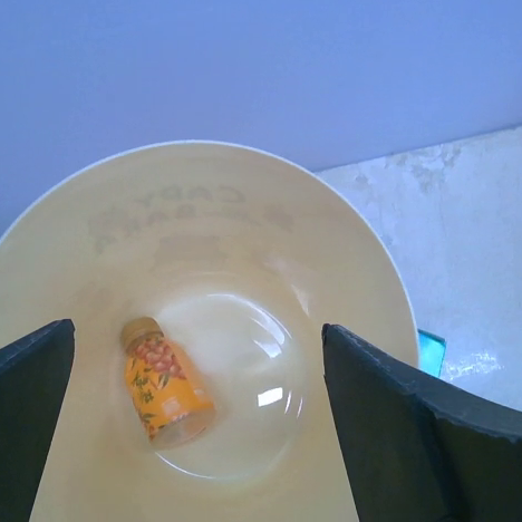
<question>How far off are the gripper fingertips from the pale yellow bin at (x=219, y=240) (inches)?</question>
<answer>8.9 inches</answer>
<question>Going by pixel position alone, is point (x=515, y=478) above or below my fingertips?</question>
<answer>Below</answer>
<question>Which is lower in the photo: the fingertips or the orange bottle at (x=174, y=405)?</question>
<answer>The orange bottle at (x=174, y=405)</answer>
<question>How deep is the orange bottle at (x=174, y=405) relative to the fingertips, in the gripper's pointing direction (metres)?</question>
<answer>0.069 metres</answer>
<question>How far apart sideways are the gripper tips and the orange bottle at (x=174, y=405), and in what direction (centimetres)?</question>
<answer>Left 2.9 centimetres</answer>
